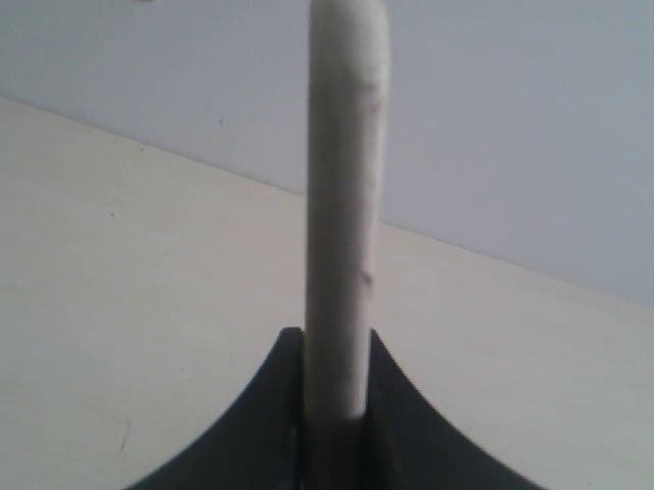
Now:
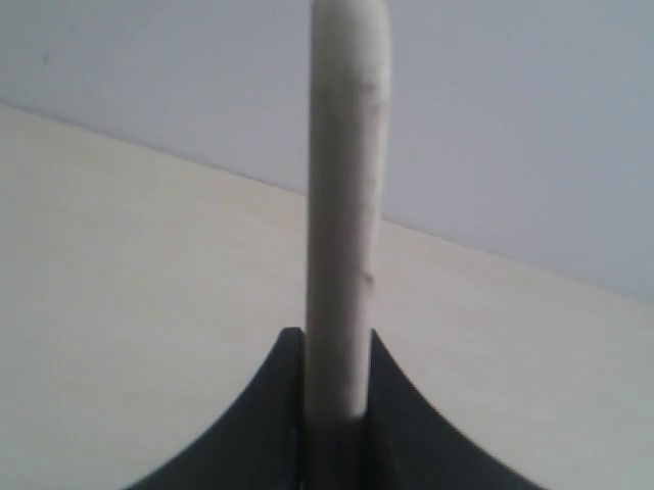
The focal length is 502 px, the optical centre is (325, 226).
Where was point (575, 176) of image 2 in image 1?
[633, 207]
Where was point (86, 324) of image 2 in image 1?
[267, 300]
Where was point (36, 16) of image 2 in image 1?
[218, 93]
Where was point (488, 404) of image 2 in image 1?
[573, 389]
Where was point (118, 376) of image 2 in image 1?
hidden
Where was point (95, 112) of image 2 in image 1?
[248, 161]
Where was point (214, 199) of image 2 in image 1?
hidden
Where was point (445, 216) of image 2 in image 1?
[519, 245]
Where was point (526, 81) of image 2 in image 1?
[585, 128]
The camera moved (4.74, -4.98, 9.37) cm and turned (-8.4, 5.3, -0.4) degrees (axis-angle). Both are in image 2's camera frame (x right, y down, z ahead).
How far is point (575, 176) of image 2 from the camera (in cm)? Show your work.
In image 1: (633, 207)
Lens distortion: small
Corrected for the turn = (633, 207) rotated by (8.4, -5.3, 0.4) degrees = (577, 137)
Disparity in y = 137 - 176 = -39 px
Pixels from centre = 137 - 226 = -89 px
Depth = (focal length * move down - pixels from centre * move ahead) / disparity = (502 * (-4.98) - (-89) * 9.37) / (-39) = (-2499.96 - (-833.93)) / (-39) = -1666.03 / (-39) = 42.7 cm
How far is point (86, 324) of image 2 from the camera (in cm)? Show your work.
In image 1: (267, 300)
Lens distortion: small
Corrected for the turn = (267, 300) rotated by (8.4, -5.3, 0.4) degrees = (220, 226)
Disparity in x = 220 - 86 = 134 px
Pixels from centre = 220 - 325 = -105 px
Depth = (focal length * move right - pixels from centre * move ahead) / disparity = (502 * 4.74 - (-105) * 9.37) / 134 = (2379.48 - (-983.85)) / 134 = 3363.33 / 134 = 25.1 cm
